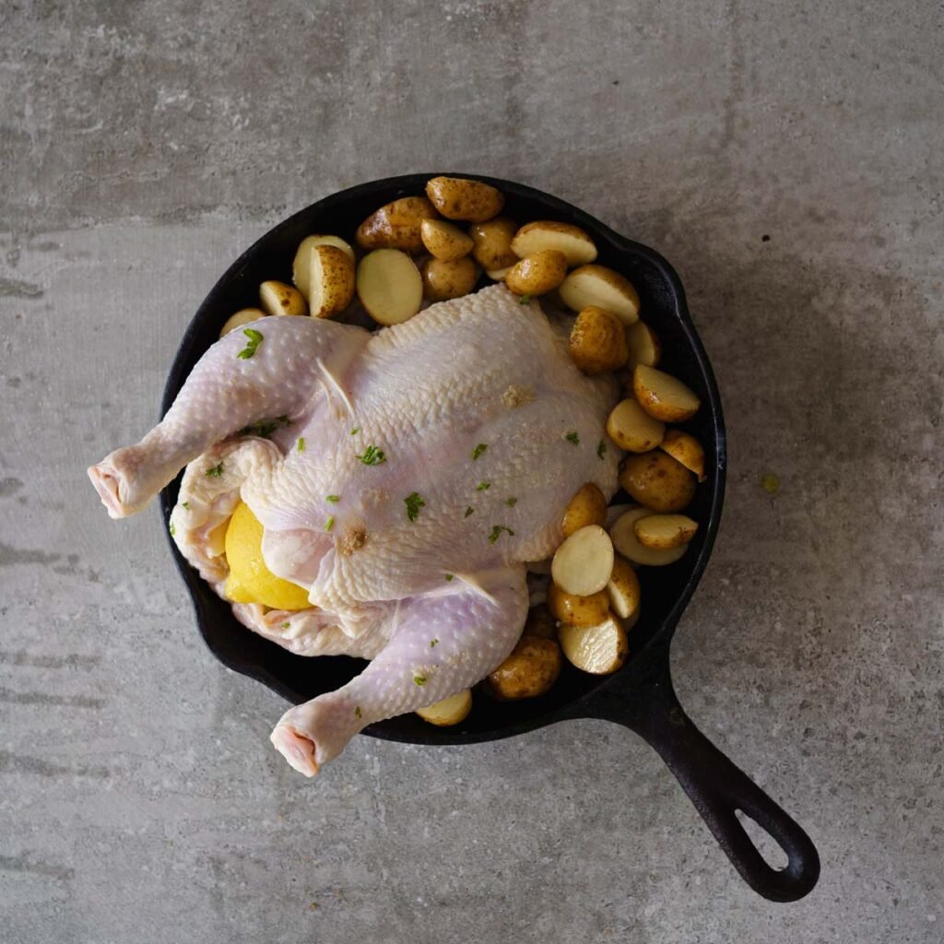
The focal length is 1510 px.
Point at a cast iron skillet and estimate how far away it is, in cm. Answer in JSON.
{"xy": [659, 587], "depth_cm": 75.0}
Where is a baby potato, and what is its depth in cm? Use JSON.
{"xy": [555, 241], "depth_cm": 72.2}
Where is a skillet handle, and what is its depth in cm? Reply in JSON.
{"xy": [724, 795], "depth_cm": 71.1}
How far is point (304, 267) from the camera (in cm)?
73.8
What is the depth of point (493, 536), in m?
0.700
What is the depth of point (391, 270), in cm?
73.4
